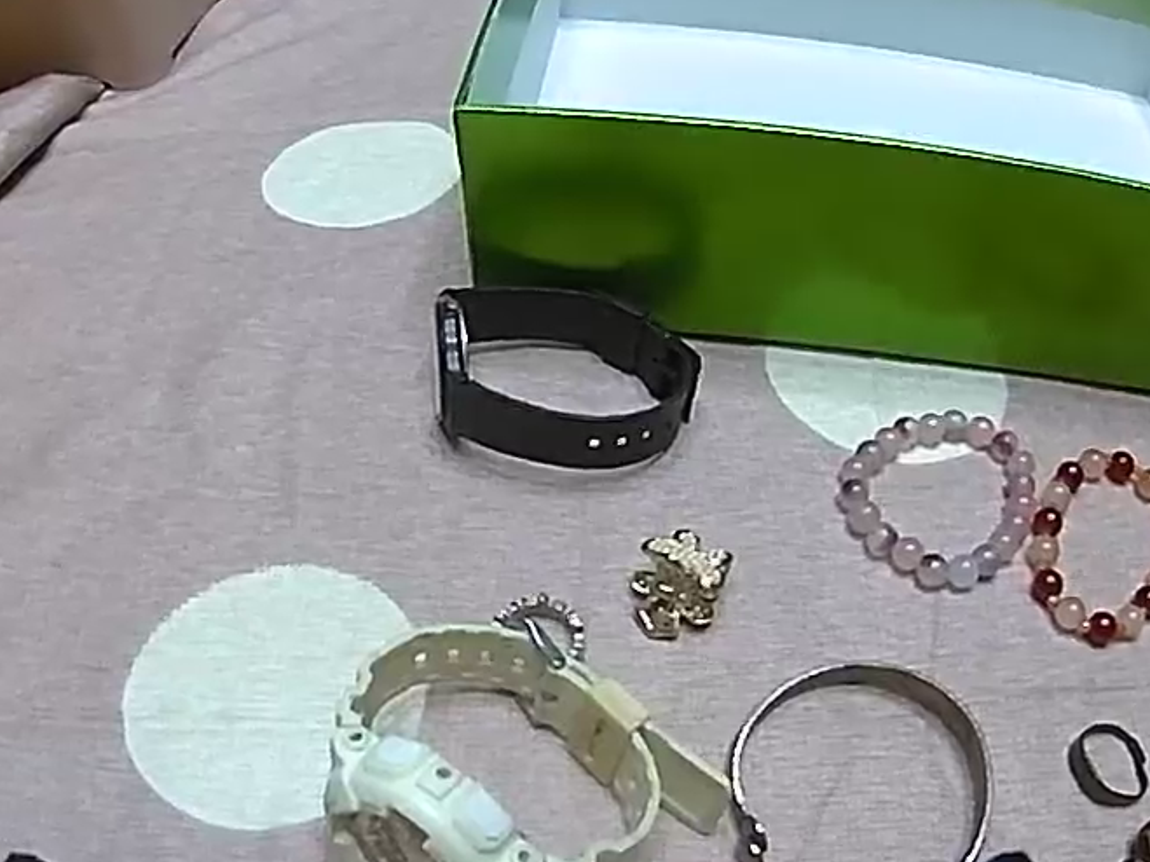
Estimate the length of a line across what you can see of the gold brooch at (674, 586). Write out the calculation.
Physical size: about 2.6 cm
Edges: (659, 638), (692, 532)
Size in the image = sqrt((692 - 659)^2 + (638 - 532)^2) = 111 px
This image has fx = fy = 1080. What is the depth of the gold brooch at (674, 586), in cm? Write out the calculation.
Distance from the camera = focal length * physical size / size in the image = 1080 * 2.6 / 111 = 25.3 cm
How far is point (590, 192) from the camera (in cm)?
26.7
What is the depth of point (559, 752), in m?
0.23
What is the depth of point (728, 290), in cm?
28.7
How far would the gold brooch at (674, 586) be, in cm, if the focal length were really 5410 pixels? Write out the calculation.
Distance from the camera = focal length * physical size / size in the image = 5410 * 2.6 / 111 = 126.7 cm
